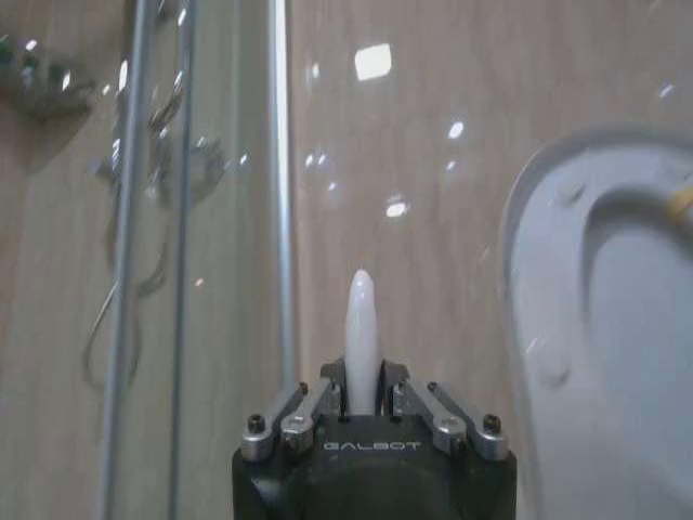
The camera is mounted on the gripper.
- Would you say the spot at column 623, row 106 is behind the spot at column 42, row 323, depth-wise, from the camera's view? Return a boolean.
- False
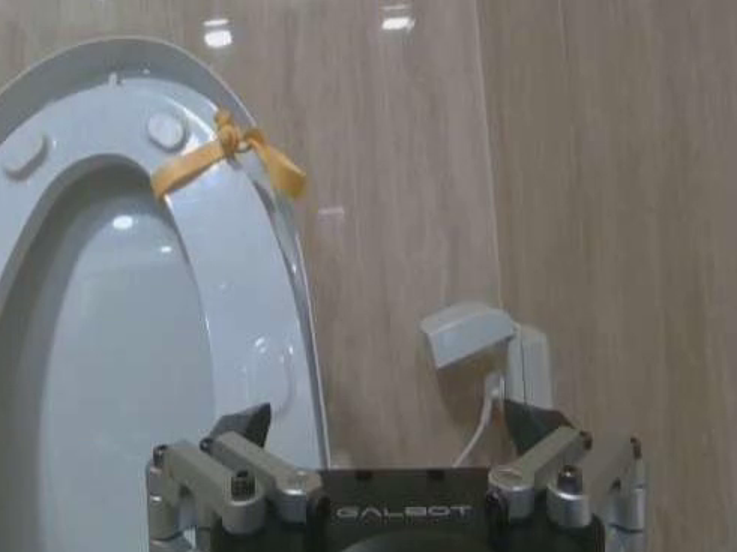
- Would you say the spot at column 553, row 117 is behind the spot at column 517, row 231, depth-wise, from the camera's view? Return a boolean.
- False
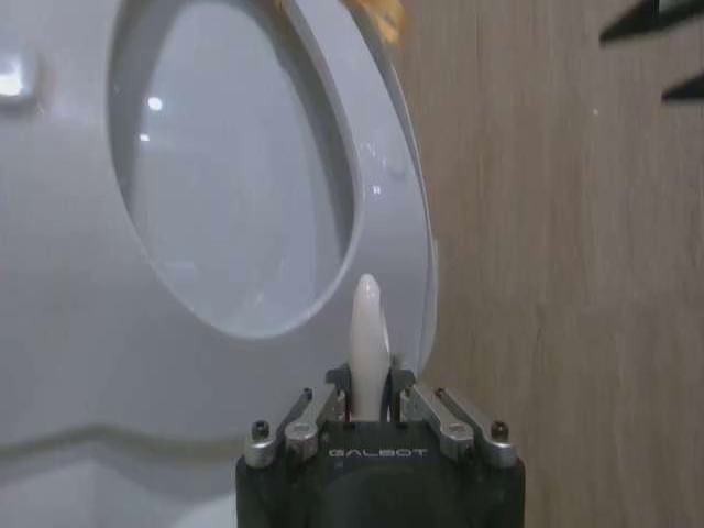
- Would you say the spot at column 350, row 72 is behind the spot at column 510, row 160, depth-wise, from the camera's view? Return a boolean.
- False
